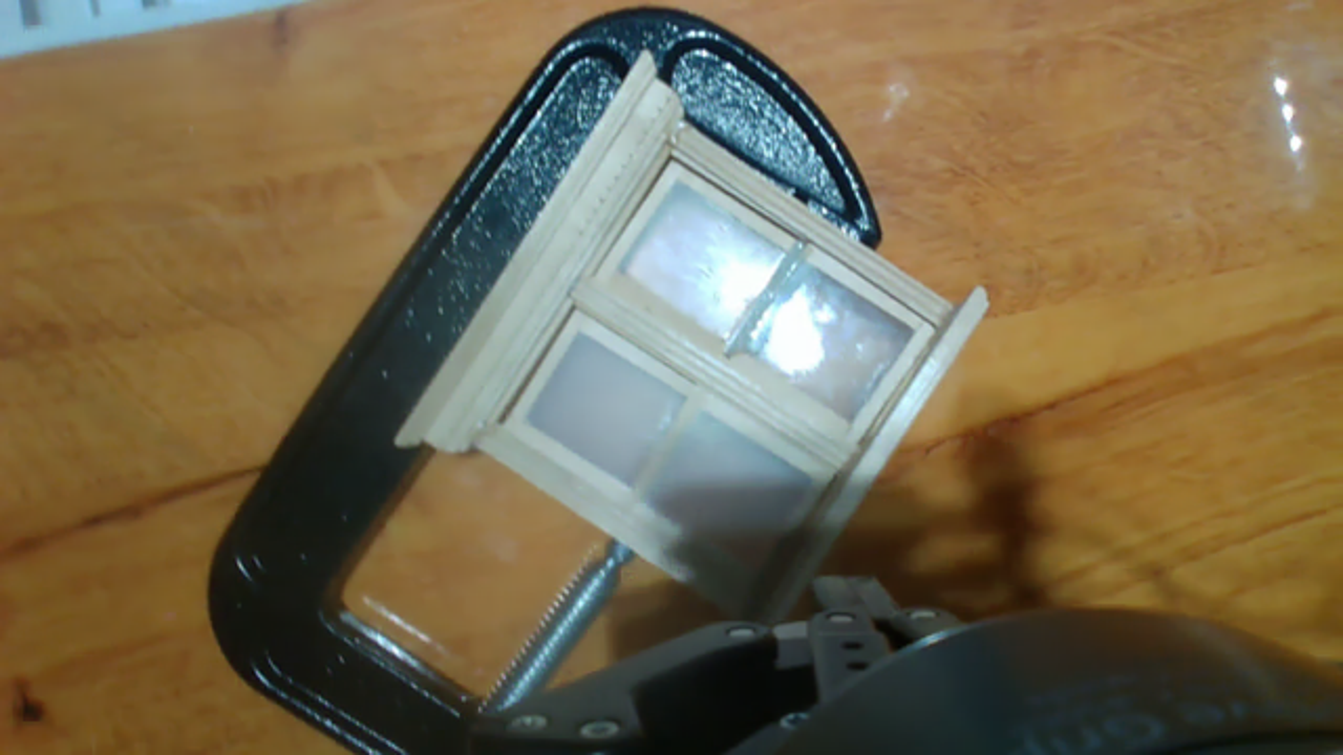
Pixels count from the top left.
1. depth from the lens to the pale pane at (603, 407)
Approximately 34.5 centimetres.
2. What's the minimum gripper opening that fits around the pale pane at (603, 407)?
Approximately 4.5 centimetres.
